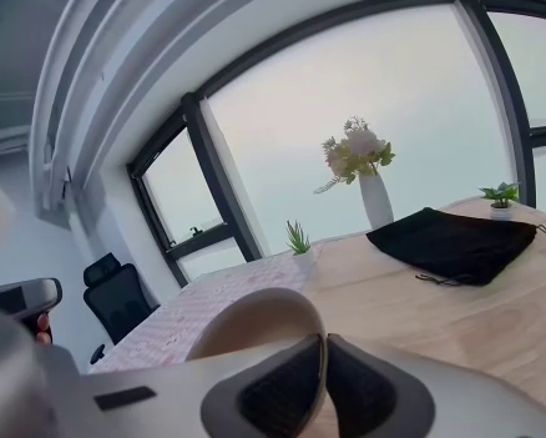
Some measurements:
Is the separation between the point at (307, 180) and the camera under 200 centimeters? Yes.
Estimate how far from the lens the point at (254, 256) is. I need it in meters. It's about 1.225 meters away.
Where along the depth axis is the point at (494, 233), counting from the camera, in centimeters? 20.3 centimeters or so.
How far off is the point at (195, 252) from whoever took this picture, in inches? Roughly 61.1 inches from the viewpoint.
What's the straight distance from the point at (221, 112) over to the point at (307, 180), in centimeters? About 70.6 centimeters apart.
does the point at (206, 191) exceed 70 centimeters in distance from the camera Yes.
